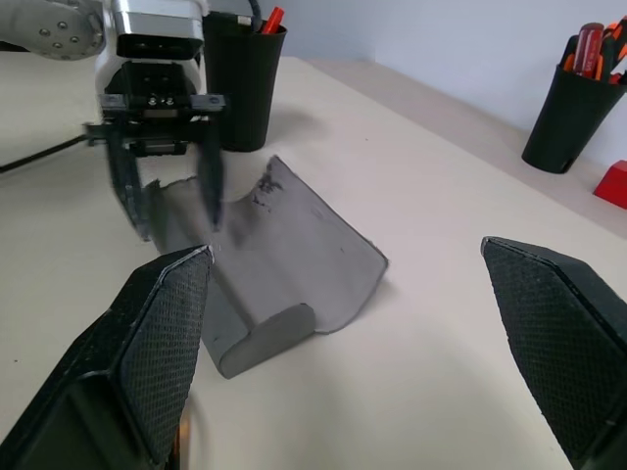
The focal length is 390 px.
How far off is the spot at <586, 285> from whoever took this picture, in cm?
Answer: 6.8
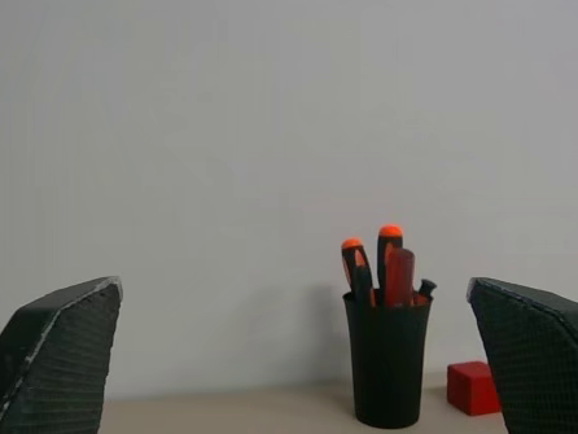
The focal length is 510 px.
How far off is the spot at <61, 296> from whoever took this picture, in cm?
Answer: 8.2
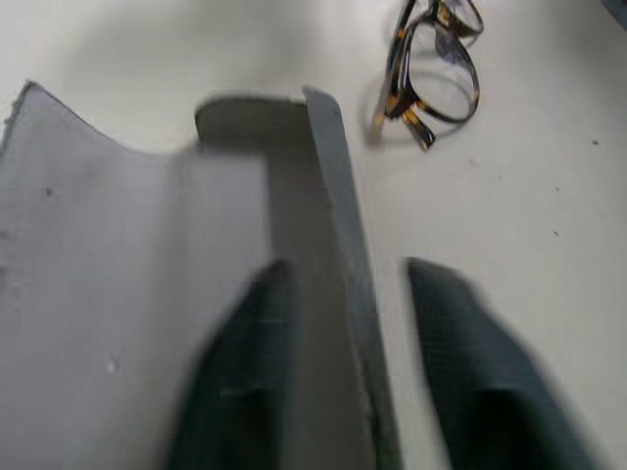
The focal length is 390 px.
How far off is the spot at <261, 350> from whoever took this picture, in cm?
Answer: 6.9
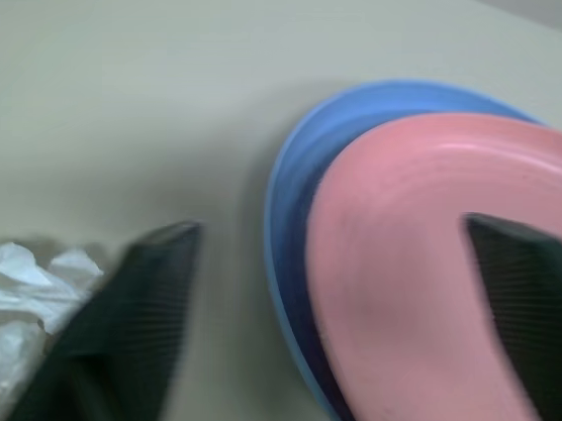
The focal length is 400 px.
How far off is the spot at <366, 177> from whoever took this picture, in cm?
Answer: 17.6
